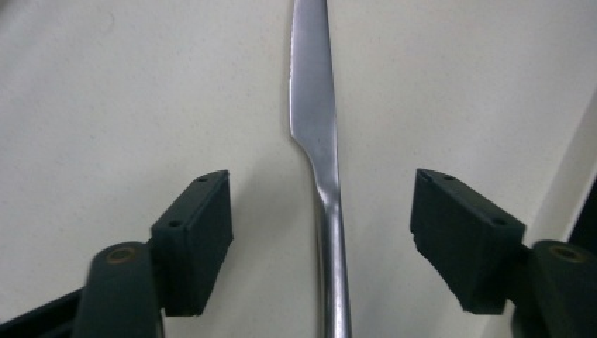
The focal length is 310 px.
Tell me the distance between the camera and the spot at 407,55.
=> The distance from the camera to the spot at 407,55 is 157 millimetres.
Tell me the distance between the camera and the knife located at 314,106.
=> The distance from the camera to the knife located at 314,106 is 143 millimetres.
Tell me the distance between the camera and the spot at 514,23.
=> The distance from the camera to the spot at 514,23 is 171 millimetres.
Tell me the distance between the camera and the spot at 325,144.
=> The distance from the camera to the spot at 325,144 is 143 millimetres.
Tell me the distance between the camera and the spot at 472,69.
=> The distance from the camera to the spot at 472,69 is 164 millimetres.
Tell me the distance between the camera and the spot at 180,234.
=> The distance from the camera to the spot at 180,234 is 65 millimetres.
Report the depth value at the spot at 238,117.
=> The estimated depth of the spot at 238,117 from the camera is 138 millimetres.
